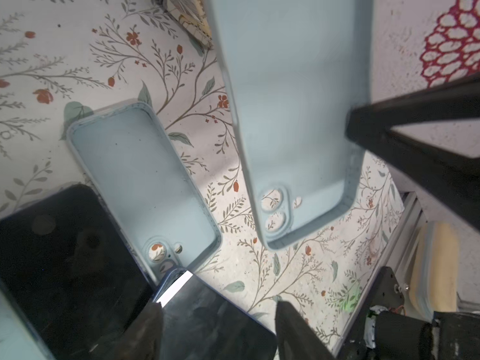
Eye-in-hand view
What depth would a depth sensor at the camera report for the pale blue-grey phone case at column 120, row 145?
Answer: around 18.3 cm
Could a parallel gripper set to 20 cm close around the pale blue-grey phone case at column 120, row 145? Return a boolean.
Answer: true
